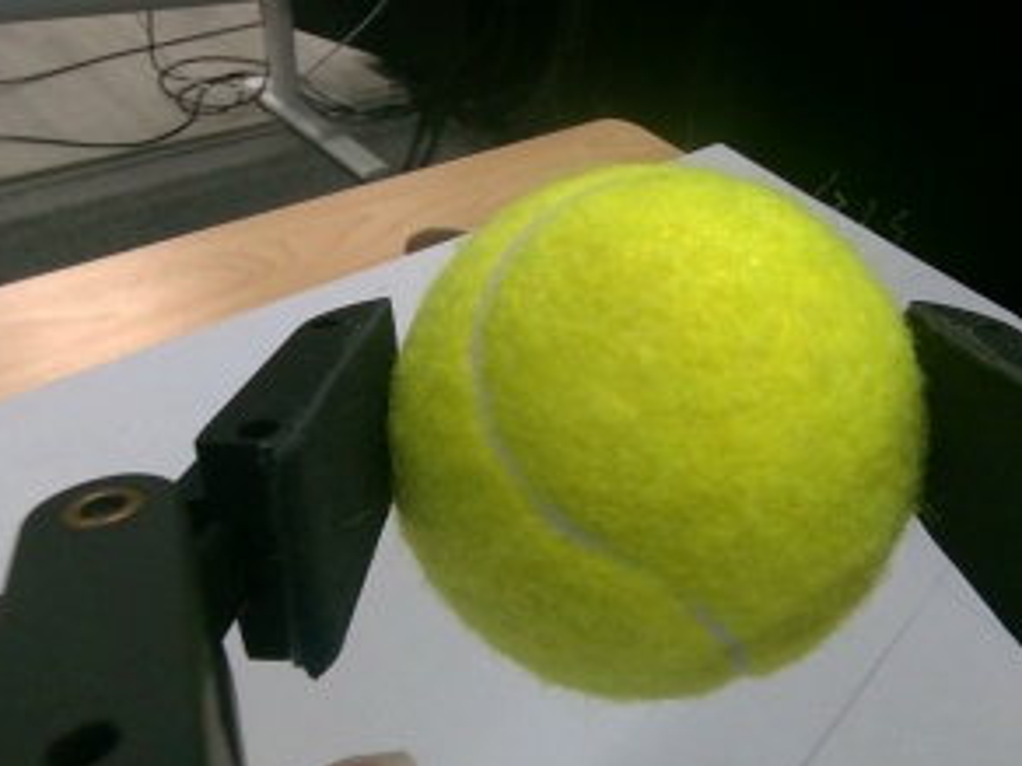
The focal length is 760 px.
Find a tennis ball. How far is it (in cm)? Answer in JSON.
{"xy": [656, 421], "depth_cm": 8.4}
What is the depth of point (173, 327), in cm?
37.0
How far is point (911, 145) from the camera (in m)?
1.088
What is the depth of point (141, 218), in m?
1.507
